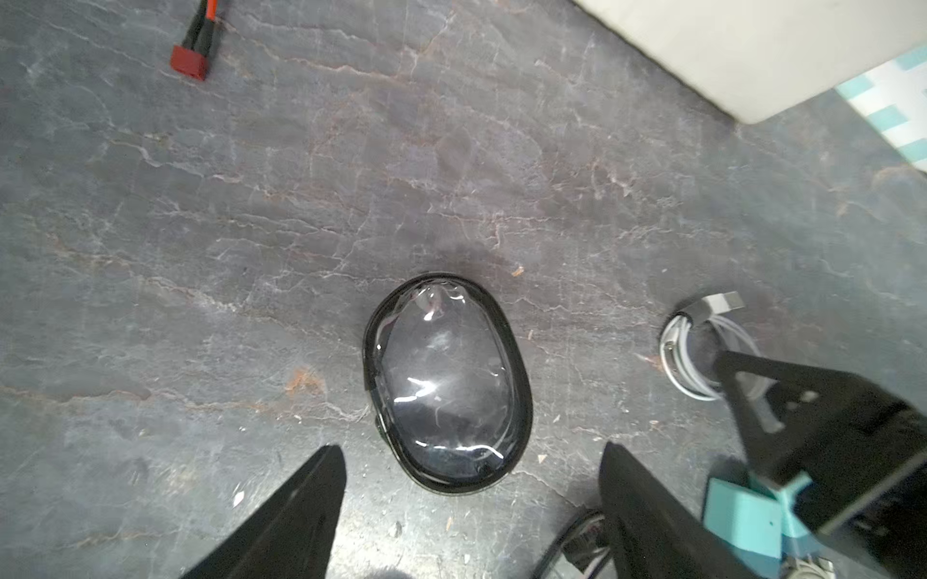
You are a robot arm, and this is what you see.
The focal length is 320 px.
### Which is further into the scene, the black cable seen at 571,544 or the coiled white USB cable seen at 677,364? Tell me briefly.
The coiled white USB cable is the more distant one.

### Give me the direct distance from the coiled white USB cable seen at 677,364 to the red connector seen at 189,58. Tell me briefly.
I get 355 mm.

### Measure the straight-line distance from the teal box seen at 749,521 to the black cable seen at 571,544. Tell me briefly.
About 126 mm.

